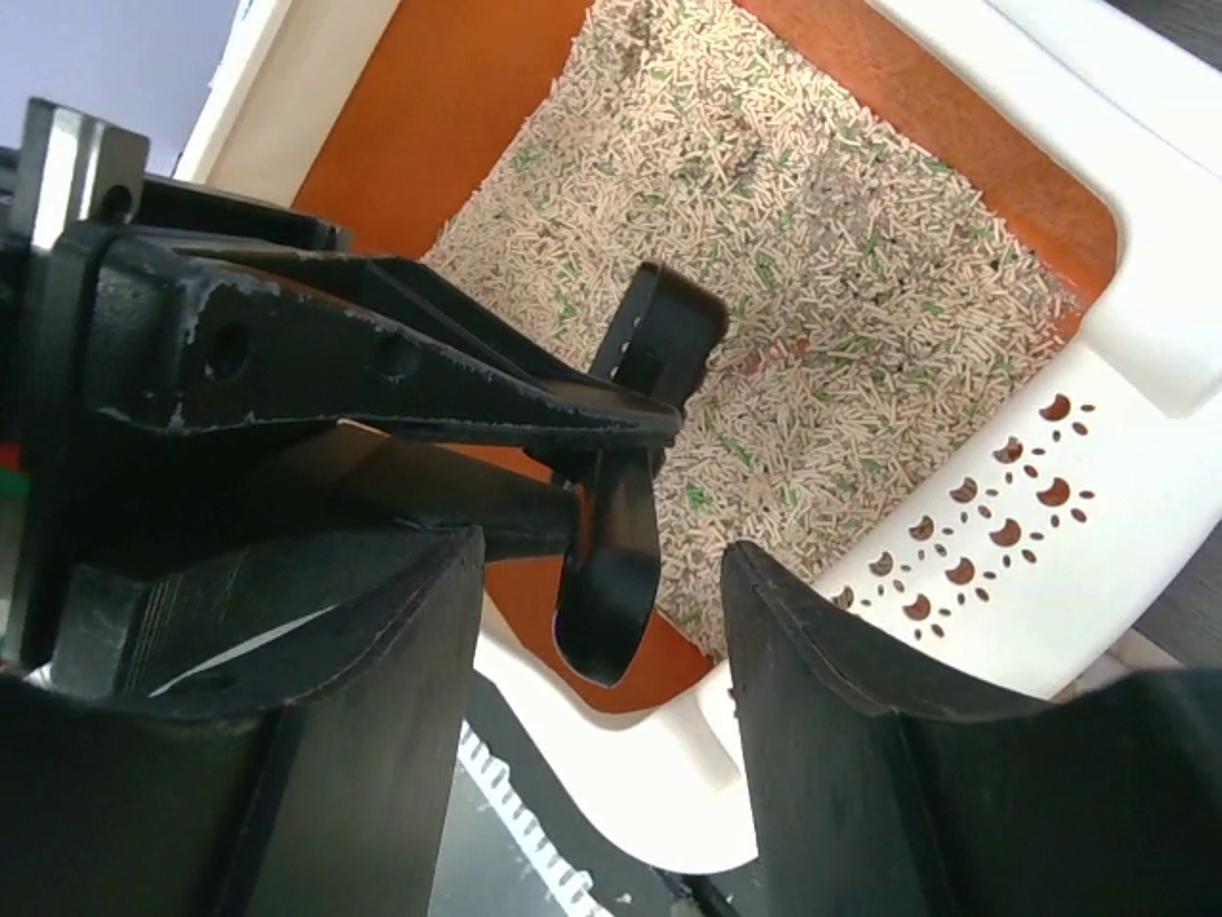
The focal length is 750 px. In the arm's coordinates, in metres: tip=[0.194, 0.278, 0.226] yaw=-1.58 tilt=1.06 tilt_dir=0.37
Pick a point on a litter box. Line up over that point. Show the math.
Litter box: at (1033, 549)
Spot straight below the gripper: (864, 529)
Error right in the image ≈ 0.069 m
Error up in the image ≈ -0.002 m
Image right, in the arm's axes = (cos(yaw), sin(yaw)) = (cos(-1.58), sin(-1.58)) = (-0.009, -1.000)
Image up, in the arm's axes = (-sin(yaw), cos(yaw)) = (1.000, -0.009)
Move = error right · image right + error up · image up = 0.069 · (-0.009, -1.000) + (-0.002) · (1.000, -0.009) = (-0.003, -0.069) m
New position = tip + move = (0.194, 0.278) + (-0.003, -0.069) = (0.191, 0.209) m
Distance to move = √((-0.003)² + (-0.069)²) = 0.069 m
Lined up to begin with (within 0.02 m)? 0.069 ≥ 0.02, so no
